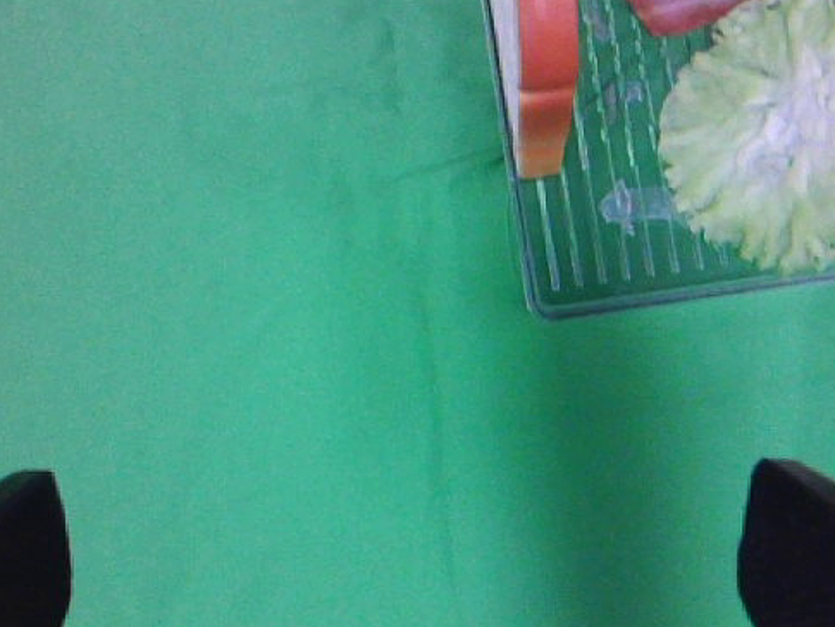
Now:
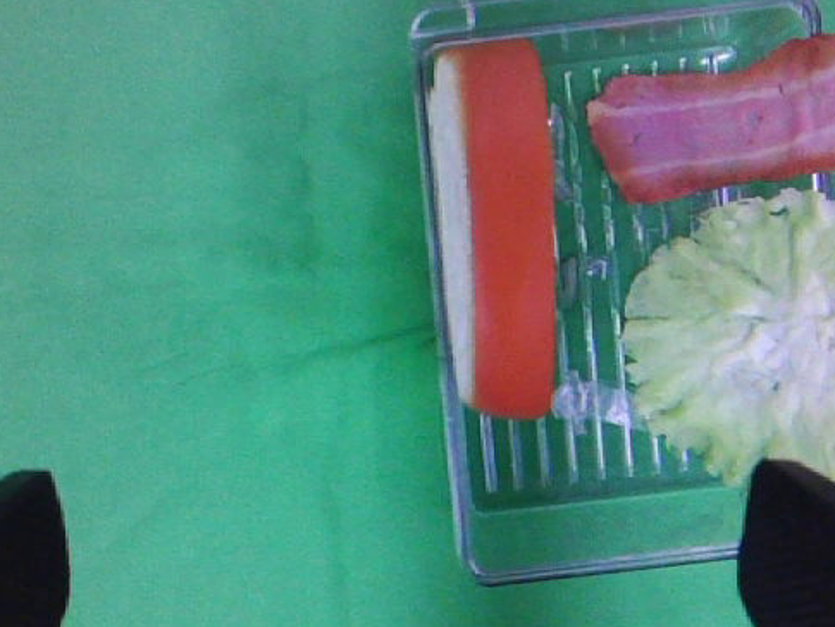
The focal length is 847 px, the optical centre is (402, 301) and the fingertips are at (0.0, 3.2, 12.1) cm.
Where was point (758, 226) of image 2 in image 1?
[759, 23]
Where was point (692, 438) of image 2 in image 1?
[728, 230]
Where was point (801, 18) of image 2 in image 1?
out of view
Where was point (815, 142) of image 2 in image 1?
out of view
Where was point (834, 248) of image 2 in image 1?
[818, 18]
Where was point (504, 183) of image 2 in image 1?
out of view
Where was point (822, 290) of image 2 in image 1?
[814, 57]
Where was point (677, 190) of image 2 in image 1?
[694, 22]
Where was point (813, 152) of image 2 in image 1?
out of view
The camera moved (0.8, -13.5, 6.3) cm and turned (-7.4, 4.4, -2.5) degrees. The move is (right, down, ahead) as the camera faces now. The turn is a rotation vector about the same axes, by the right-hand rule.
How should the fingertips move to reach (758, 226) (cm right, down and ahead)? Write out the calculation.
Match in image 1: (759, 23)
Lens distortion: small
Corrected for the turn = (759, 23) rotated by (7.4, -4.4, 2.5) degrees = (715, -78)
Shift in y = -78 - 226 = -304 px
Pixels from centre = -78 - 301 = -379 px
Depth = (focal length * move down - pixels from centre * move ahead) / shift = (847 * (-13.5) - (-379) * 6.3) / (-304) = (-11434.5 - (-2387.7)) / (-304) = -9046.8 / (-304) = 29.8 cm
Right of the camera = (x - centre x) * depth / focal length = (758 - 402) * 29.8 / 847 = 12.5 cm
Down from the camera = (y - centre y) * depth / focal length = (226 - 301) * 29.8 / 847 = -2.6 cm
Offset = (right, down, depth) - fingertips = (12.5, -2.6, 29.8) - (0.0, 3.2, 12.1) = (12.5, -5.8, 17.7) cm
Between the fingers? no
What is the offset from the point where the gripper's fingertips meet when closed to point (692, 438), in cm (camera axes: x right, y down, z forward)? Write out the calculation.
Match in image 1: (728, 230)
Lens distortion: small
Corrected for the turn = (728, 230) rotated by (7.4, -4.4, 2.5) degrees = (666, 134)
Shift in y = 134 - 438 = -304 px
Pixels from centre = 134 - 301 = -167 px
Depth = (focal length * move down - pixels from centre * move ahead) / shift = (847 * (-13.5) - (-167) * 6.3) / (-304) = (-11434.5 - (-1052.1)) / (-304) = -10382.4 / (-304) = 34.2 cm
Right of the camera = (x - centre x) * depth / focal length = (692 - 402) * 34.2 / 847 = 11.7 cm
Down from the camera = (y - centre y) * depth / focal length = (438 - 301) * 34.2 / 847 = 5.5 cm
Offset = (right, down, depth) - fingertips = (11.7, 5.5, 34.2) - (0.0, 3.2, 12.1) = (11.7, 2.3, 22.1) cm
Between the fingers? no
